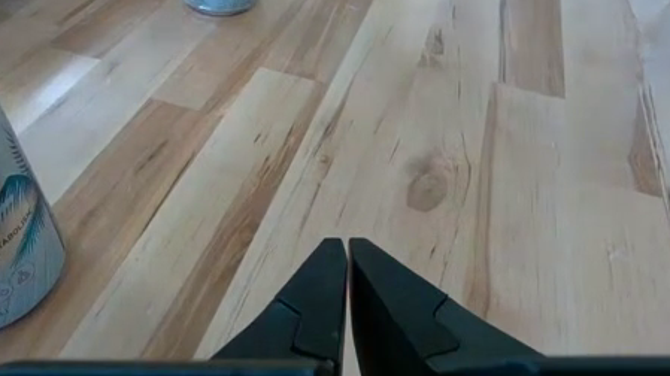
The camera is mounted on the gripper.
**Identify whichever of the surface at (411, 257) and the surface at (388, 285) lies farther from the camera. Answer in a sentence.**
From the camera's viewpoint, the farther of the surface at (411, 257) and the surface at (388, 285) is the surface at (411, 257).

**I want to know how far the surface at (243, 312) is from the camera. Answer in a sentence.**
From the viewpoint of this photo, the surface at (243, 312) is 18.1 cm away.

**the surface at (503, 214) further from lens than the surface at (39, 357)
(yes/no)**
Yes.

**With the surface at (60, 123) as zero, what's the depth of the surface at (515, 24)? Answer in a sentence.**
Depth-wise, the surface at (515, 24) exceeds the surface at (60, 123) by 10.8 cm.

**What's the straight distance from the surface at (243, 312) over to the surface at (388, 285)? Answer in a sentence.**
The straight-line distance between the surface at (243, 312) and the surface at (388, 285) is 11.4 cm.

